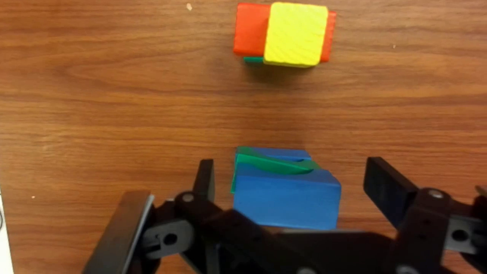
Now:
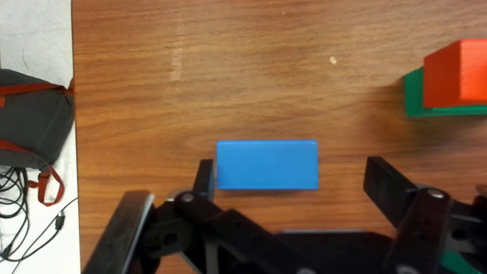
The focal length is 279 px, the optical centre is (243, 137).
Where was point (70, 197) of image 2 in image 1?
hidden
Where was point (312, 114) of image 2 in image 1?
[170, 54]
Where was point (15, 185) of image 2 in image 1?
out of view
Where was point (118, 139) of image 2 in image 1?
[12, 64]
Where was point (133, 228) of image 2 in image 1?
on the gripper
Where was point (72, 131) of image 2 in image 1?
hidden
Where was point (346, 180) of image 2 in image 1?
[195, 109]
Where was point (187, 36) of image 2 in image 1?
out of view
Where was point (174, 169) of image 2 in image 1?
[60, 92]
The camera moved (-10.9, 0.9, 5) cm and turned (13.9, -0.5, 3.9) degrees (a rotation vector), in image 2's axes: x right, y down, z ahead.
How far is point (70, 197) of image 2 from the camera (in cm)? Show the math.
In image 1: hidden, so can't triangulate
Depth ≈ 96.5 cm
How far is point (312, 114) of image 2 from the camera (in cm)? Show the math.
In image 1: (170, 54)
Lens distortion: small
Corrected for the turn = (170, 54) rotated by (-13.9, 0.5, -3.9) degrees = (172, 129)
Shift in x = 172 - 312 = -140 px
Pixels from centre = 172 - 243 = -71 px
Depth = (focal length × move right - pixels from centre × move ahead) / shift = (279 × (-10.9) - (-71) × 5) / (-140) = (-3041.1 - (-355)) / (-140) = -2686.1 / (-140) = 19.2 cm
